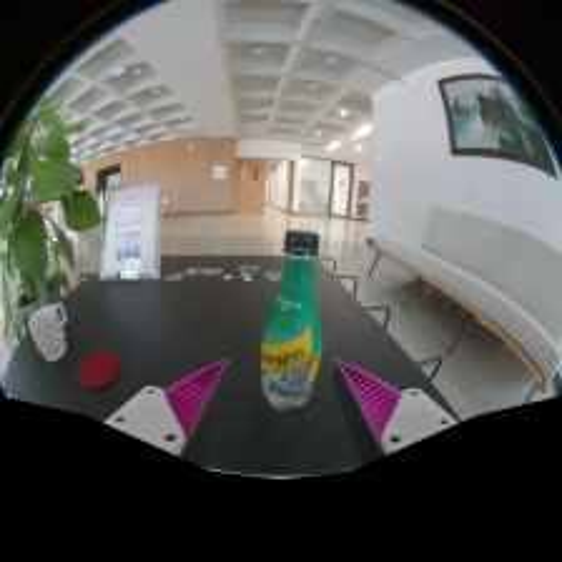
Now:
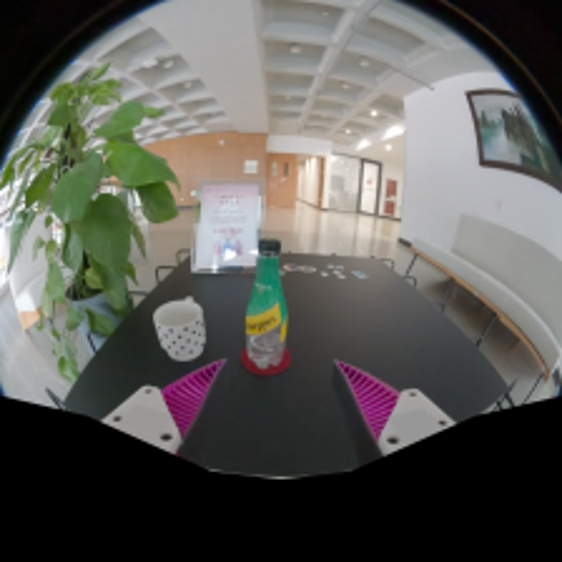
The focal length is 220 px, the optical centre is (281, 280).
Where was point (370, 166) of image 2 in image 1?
[342, 169]
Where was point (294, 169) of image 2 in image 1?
[263, 173]
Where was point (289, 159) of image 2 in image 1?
[259, 164]
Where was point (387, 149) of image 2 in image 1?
[358, 149]
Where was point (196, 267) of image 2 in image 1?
[103, 274]
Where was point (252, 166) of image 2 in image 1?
[221, 172]
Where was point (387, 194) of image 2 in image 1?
[359, 196]
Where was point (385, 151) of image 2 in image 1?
[355, 152]
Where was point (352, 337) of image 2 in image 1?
[204, 358]
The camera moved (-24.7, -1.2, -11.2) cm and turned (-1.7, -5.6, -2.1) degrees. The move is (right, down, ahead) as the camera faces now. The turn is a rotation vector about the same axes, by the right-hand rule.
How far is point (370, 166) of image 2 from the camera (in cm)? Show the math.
In image 1: (342, 169)
Lens distortion: too large to triangulate
Depth: about 613.6 cm
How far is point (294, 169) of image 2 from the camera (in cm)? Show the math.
In image 1: (263, 173)
Lens distortion: too large to triangulate
Depth: about 654.3 cm
